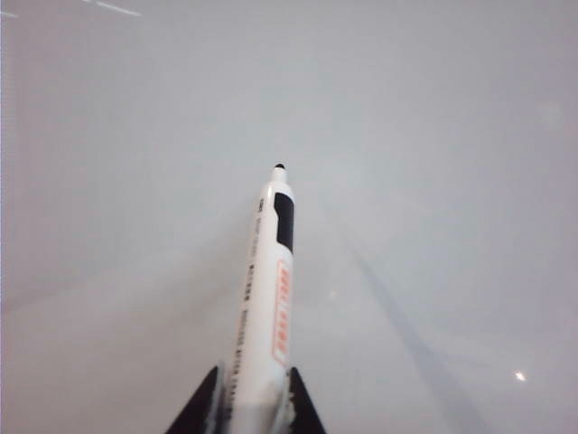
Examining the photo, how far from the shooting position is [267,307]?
0.11 m

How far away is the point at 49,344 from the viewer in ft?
1.03

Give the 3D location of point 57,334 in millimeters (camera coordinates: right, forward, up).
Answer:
(-177, 308, -88)

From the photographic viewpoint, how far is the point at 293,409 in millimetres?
82

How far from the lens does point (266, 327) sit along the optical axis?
10.9cm

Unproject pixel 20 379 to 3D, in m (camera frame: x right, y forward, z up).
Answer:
(-0.221, 0.330, -0.132)

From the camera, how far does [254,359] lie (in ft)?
0.33

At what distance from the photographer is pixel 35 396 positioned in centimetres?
32.7

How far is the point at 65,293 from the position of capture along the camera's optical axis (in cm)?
29.3

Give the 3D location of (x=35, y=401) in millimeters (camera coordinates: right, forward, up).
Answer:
(-206, 328, -149)

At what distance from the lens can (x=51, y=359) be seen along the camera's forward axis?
315mm

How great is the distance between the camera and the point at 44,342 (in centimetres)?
31.5
